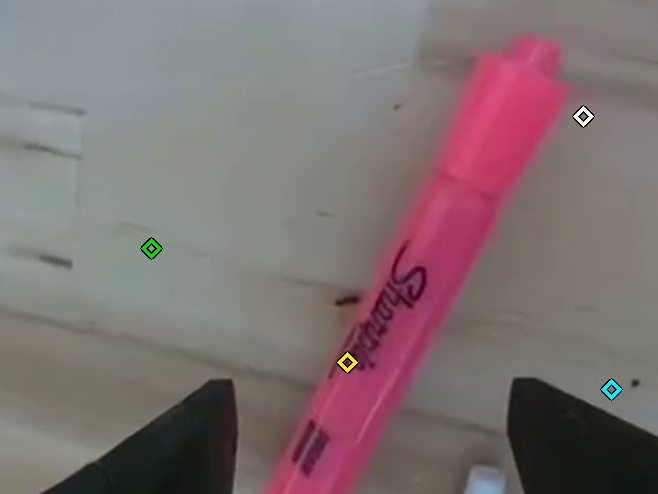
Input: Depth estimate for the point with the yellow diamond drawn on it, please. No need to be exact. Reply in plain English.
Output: Roughly 14 cm from the viewpoint.
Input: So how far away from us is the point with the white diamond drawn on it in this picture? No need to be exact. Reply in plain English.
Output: I'd estimate 13 cm.
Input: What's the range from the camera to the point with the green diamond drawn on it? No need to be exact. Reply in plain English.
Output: About 15 cm.
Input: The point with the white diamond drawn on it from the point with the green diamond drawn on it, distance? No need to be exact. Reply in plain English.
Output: I get 10 cm.
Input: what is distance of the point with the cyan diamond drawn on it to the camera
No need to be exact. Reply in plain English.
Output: 15 cm from the camera.
